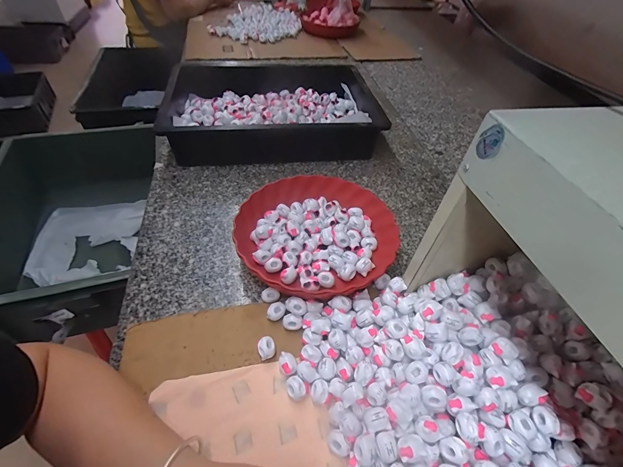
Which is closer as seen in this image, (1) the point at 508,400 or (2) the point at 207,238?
(1) the point at 508,400

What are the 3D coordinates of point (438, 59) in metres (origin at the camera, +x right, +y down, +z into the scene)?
(0.450, -0.620, 1.113)

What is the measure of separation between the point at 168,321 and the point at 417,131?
68.8 centimetres

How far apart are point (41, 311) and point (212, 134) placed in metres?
0.403

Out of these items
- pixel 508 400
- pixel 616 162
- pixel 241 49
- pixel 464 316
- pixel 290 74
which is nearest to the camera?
pixel 616 162

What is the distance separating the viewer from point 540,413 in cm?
29.9

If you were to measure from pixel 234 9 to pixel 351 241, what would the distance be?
1.216 meters

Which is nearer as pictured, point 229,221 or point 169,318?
point 169,318

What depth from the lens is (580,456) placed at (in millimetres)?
292

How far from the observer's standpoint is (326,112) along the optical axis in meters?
0.718

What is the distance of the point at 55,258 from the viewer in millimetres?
695

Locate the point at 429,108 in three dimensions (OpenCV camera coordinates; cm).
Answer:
(32.3, -34.0, 85.4)

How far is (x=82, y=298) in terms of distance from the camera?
0.516 meters

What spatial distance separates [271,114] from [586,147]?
0.516 meters

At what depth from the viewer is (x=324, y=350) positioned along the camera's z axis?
1.260 feet

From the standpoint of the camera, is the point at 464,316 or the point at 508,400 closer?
the point at 508,400

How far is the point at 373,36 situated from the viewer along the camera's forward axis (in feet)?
4.267

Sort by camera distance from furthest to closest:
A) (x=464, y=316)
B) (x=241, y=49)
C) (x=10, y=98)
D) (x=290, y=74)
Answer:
1. (x=10, y=98)
2. (x=241, y=49)
3. (x=290, y=74)
4. (x=464, y=316)

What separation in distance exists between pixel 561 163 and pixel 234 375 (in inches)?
14.66

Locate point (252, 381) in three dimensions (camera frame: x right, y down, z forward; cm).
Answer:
(-6.9, 17.2, 36.3)

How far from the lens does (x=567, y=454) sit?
296 mm

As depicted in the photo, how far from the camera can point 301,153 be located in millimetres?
647

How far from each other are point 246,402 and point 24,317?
16.40 inches
